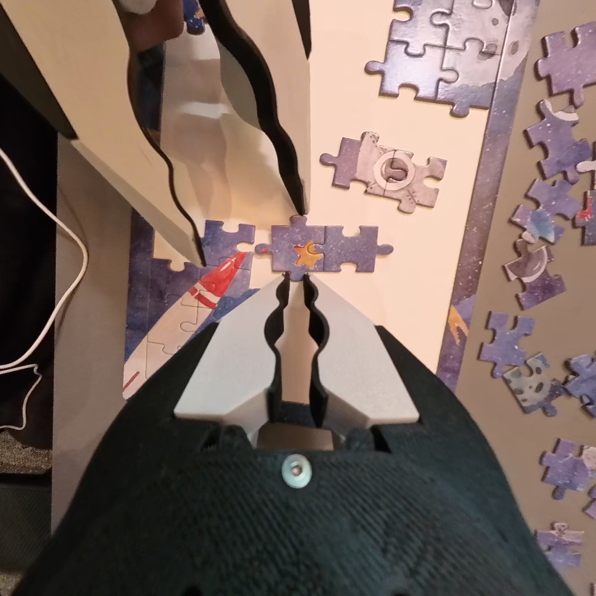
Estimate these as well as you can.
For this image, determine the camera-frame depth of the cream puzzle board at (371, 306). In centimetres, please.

15.8 cm.

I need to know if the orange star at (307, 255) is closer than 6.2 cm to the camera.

No.

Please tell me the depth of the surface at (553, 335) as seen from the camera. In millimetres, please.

157 mm.

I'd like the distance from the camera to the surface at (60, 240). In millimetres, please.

158 mm.

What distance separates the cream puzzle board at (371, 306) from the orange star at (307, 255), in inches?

2.0 in.

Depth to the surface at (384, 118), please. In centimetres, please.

14.6 cm.

